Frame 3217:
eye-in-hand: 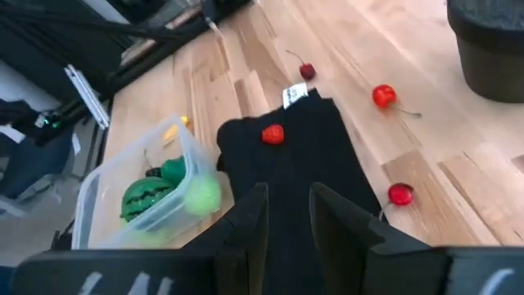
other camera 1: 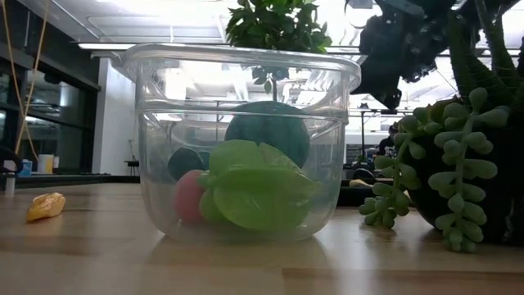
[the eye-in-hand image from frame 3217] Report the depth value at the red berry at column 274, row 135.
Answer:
12.8 inches from the camera.
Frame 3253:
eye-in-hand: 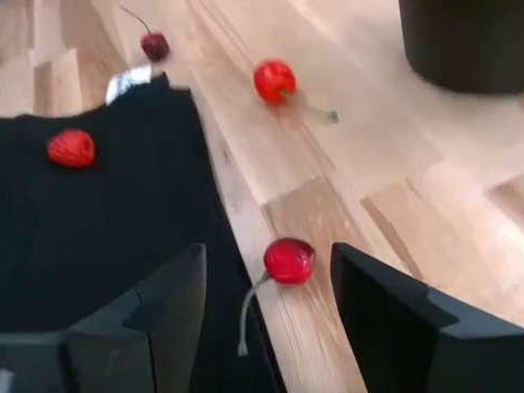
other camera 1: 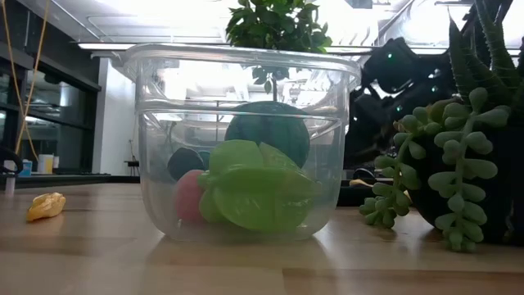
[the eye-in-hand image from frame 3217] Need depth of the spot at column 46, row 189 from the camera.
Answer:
Roughly 59.8 inches.
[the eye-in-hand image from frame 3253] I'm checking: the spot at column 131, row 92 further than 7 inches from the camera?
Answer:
Yes
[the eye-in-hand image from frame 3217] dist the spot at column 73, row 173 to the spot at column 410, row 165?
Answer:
About 76.3 inches.
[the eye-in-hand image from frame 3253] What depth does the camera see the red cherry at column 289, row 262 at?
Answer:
The red cherry at column 289, row 262 sits about 5.8 inches away.
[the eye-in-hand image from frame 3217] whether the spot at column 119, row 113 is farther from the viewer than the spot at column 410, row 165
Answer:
Yes
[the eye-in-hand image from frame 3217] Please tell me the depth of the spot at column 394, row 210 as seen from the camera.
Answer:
The camera is 9.5 inches from the spot at column 394, row 210.
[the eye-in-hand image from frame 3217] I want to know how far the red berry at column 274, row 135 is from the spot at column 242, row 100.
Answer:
approx 4.8 inches
